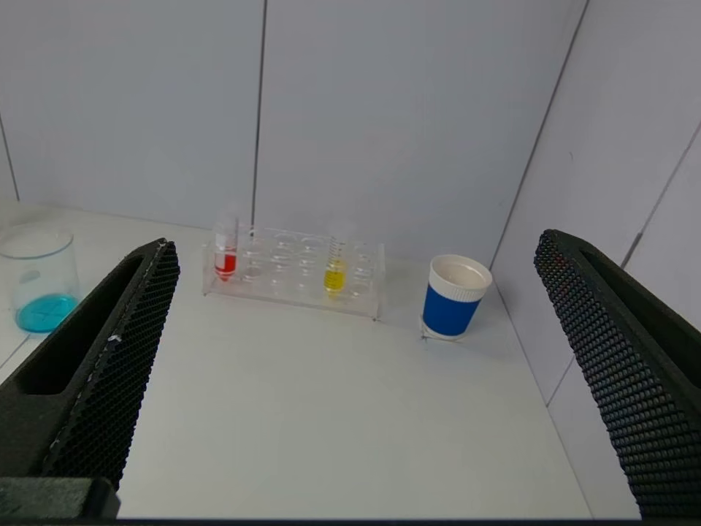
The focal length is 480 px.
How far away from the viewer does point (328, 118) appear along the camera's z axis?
681 millimetres

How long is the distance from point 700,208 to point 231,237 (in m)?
0.481

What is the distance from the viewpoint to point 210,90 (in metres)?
0.664

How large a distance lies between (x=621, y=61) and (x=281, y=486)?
0.543 m

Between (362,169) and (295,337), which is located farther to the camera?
(362,169)

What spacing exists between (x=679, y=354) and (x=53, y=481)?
0.340 feet

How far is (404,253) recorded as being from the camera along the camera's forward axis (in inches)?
31.23

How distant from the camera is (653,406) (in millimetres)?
83

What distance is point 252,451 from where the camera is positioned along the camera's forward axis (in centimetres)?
43.8

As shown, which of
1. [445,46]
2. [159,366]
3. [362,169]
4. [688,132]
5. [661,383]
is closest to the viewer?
[661,383]

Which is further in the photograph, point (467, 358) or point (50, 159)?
point (50, 159)

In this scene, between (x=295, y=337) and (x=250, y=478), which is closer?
(x=250, y=478)

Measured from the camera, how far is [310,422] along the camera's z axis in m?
0.480

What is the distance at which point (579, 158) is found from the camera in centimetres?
57.3

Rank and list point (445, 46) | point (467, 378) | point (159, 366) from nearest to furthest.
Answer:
point (159, 366) < point (467, 378) < point (445, 46)

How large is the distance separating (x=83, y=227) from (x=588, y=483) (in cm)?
74.8

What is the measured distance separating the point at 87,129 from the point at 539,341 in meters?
0.708

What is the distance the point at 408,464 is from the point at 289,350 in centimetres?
19.1

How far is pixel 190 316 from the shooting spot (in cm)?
58.6

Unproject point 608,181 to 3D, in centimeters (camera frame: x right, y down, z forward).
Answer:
(26.5, -8.4, 50.7)

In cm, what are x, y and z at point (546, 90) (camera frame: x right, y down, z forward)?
(26.2, -23.2, 65.7)

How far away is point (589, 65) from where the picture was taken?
578mm

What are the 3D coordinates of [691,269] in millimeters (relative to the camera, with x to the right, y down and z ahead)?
(262, 5, 382)
